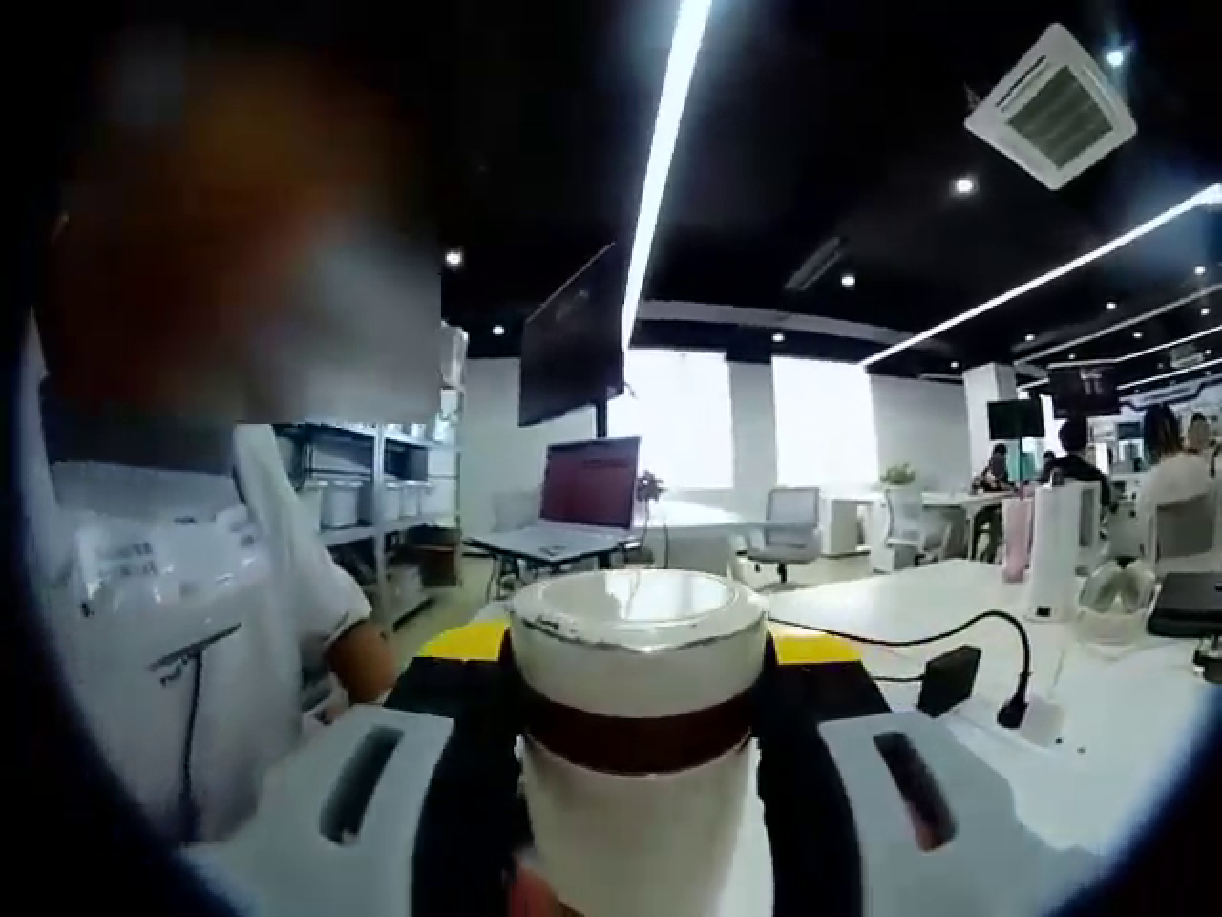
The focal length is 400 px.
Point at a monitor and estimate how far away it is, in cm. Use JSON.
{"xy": [587, 476], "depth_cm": 101.5}
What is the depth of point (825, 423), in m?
4.66
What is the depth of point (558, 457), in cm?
111.8
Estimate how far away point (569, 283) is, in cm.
99.9
